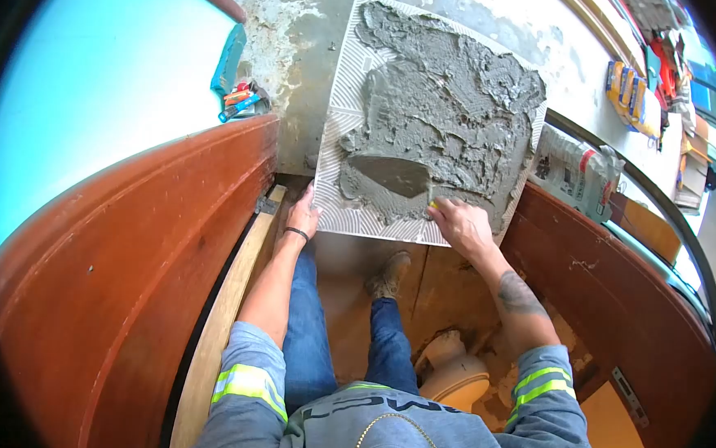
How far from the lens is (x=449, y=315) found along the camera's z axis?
140.1 cm

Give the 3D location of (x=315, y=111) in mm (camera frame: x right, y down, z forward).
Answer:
(-145, -379, 786)

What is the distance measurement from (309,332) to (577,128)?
3.321 ft

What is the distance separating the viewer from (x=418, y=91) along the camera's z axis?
0.498m

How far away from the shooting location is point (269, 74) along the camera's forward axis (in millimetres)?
700

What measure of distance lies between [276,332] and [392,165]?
1.241 ft

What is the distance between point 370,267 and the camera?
1.165 m

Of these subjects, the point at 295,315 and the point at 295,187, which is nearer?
the point at 295,315

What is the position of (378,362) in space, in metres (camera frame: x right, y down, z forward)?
(0.059, 0.406, 0.654)

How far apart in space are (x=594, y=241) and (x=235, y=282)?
2.568 ft

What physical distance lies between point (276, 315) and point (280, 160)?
1.984 feet

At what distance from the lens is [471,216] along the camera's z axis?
417 mm

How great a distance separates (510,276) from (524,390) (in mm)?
196

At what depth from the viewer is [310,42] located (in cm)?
66.6

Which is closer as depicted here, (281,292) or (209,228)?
(209,228)

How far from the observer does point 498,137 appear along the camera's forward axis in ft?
1.810

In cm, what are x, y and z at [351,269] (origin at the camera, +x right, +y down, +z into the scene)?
(-3.2, 22.0, 120.2)

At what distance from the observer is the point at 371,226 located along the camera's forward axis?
25.28 inches

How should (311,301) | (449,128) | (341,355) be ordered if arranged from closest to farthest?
(449,128), (311,301), (341,355)

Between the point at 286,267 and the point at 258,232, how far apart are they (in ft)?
0.637

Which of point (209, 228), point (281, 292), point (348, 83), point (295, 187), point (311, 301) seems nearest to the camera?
point (209, 228)

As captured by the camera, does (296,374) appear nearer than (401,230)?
Yes

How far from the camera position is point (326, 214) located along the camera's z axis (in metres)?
0.607
